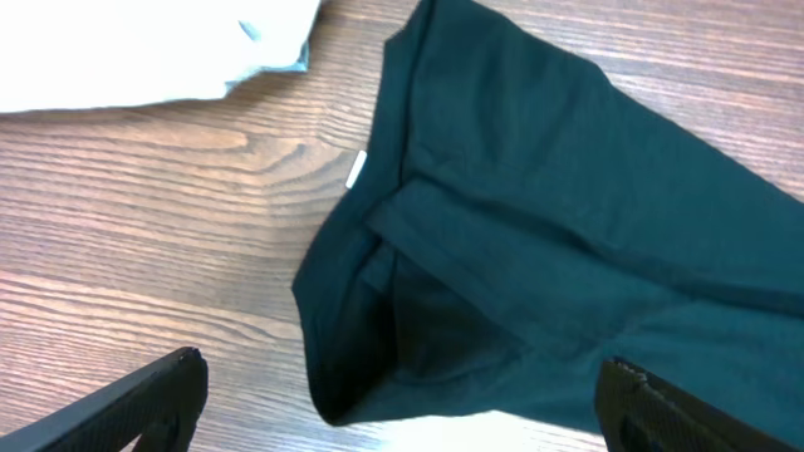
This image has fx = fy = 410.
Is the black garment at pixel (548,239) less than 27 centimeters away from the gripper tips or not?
Yes.
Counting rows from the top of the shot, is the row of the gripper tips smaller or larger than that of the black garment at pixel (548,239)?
The row number is larger for the gripper tips.
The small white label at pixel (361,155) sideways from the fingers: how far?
It's 1.1 inches to the left.
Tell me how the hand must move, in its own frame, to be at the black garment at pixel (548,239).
It's 3.8 inches to the right, 2.2 inches down and 6.8 inches forward in the gripper's frame.
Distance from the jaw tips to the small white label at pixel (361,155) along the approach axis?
About 7.9 inches.
